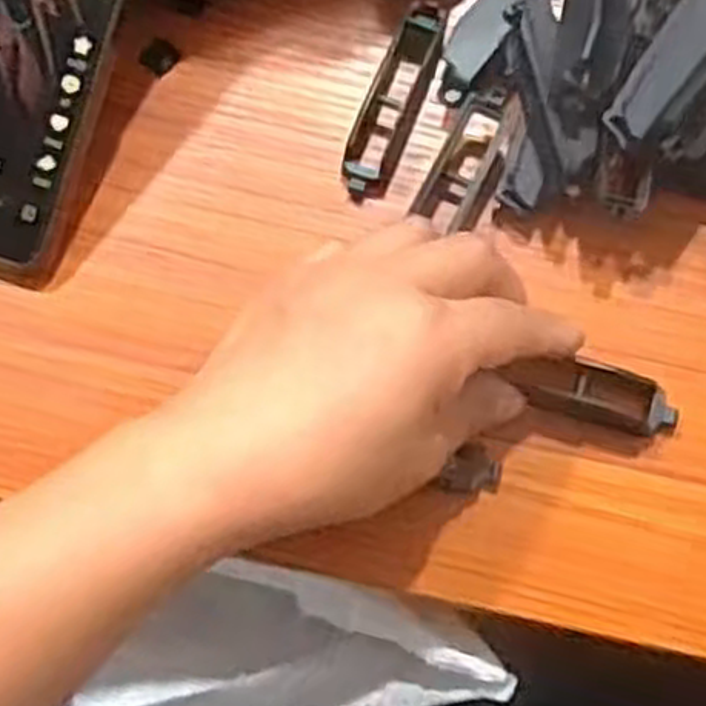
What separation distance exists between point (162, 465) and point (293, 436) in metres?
0.036

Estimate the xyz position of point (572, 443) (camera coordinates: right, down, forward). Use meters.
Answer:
(0.076, 0.031, 0.387)

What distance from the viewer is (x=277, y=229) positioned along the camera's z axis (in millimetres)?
408

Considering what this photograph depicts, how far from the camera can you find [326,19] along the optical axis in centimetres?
43.2

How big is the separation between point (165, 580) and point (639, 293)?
0.630ft

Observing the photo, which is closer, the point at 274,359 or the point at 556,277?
the point at 274,359

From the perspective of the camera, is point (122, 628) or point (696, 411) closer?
point (122, 628)

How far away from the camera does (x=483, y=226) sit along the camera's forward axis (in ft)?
1.321

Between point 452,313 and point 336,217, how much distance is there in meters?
0.096

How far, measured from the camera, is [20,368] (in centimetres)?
39.7

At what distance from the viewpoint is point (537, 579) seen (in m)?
0.379

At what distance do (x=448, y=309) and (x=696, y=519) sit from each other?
0.123 metres

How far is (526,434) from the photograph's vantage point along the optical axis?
0.387 meters

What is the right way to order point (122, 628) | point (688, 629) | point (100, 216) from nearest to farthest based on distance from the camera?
point (122, 628)
point (688, 629)
point (100, 216)

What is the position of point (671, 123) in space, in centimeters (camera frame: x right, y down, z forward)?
(10.5, -7.5, 36.0)

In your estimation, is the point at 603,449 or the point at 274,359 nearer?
the point at 274,359

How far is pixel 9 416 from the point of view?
395 mm

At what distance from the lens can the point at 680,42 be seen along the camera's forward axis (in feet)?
1.209

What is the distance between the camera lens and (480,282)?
35.6cm

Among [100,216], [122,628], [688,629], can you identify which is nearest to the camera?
[122,628]

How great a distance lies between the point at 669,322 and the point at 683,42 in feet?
0.320

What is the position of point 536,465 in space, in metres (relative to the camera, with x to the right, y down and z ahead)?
(0.062, 0.038, 0.385)
